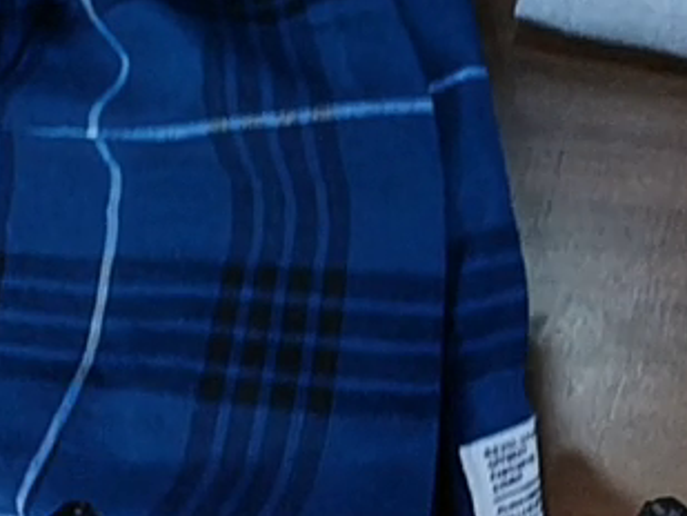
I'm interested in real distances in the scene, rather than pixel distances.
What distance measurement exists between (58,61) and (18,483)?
12.3cm

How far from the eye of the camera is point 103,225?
0.209 m

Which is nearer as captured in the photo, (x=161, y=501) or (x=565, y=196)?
(x=161, y=501)

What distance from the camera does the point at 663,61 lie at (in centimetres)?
20.1

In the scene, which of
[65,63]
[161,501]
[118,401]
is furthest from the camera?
[65,63]

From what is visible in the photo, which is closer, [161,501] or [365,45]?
[161,501]

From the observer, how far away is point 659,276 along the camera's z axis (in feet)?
0.634

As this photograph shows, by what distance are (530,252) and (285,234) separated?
6.6 cm

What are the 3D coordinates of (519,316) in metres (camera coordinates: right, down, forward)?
(0.044, 0.015, 0.188)

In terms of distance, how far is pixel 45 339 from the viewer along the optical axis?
20.4cm

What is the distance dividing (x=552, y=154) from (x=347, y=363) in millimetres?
82

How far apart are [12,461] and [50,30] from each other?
13.1 centimetres

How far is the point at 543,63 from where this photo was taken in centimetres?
21.0

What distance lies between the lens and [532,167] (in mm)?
206

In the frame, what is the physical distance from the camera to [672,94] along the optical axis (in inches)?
7.86

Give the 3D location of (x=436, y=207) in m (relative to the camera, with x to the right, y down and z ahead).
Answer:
(0.024, -0.013, 0.189)

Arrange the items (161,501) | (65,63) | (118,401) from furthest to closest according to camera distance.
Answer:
(65,63)
(118,401)
(161,501)

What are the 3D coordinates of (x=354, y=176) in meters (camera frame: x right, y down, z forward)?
(0.003, -0.021, 0.193)

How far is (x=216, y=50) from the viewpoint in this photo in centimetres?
19.7

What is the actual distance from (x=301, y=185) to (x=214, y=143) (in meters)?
0.027

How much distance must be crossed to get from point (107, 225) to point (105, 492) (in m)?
0.077

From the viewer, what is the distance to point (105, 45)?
0.206 m
